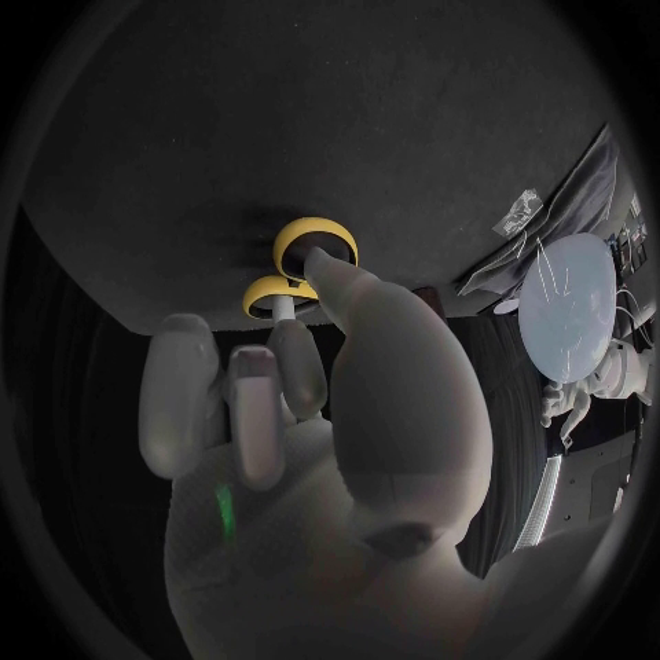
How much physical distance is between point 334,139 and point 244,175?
52 mm

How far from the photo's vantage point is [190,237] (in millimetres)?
107

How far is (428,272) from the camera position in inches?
8.26

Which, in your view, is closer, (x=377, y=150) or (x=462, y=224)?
(x=377, y=150)

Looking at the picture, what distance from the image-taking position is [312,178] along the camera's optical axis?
0.096 m

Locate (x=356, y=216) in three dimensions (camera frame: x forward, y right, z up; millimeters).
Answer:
(127, 23, 66)

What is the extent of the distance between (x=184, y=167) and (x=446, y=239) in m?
0.219

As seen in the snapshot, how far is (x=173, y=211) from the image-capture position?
8.6 centimetres

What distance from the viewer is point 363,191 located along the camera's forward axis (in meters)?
0.109

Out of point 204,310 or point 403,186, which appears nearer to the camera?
point 403,186

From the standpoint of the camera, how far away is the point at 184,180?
2.91 inches

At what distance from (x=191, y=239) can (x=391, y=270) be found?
0.630 feet

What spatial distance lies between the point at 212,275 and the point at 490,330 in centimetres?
159.5

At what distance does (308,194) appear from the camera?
4.15 inches

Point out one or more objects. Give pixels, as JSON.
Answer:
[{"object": "pale blue balloon", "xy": [571, 304]}, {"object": "yellow-handled scissors", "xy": [312, 248]}]

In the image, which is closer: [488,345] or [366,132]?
[366,132]

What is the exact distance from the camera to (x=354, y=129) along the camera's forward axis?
74mm

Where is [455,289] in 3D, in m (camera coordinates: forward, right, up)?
(0.240, 0.199, 0.048)
